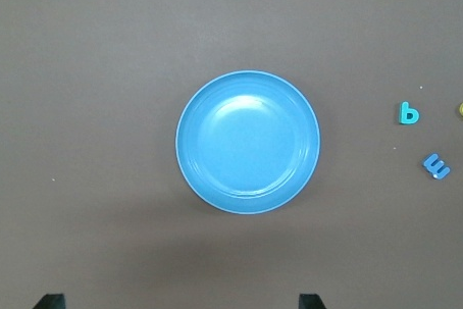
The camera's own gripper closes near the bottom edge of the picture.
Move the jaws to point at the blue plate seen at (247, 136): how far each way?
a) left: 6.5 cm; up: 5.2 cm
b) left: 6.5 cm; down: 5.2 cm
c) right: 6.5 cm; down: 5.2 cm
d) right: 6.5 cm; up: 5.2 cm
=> d) right: 6.5 cm; up: 5.2 cm
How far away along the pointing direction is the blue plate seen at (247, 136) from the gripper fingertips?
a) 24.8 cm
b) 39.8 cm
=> b) 39.8 cm
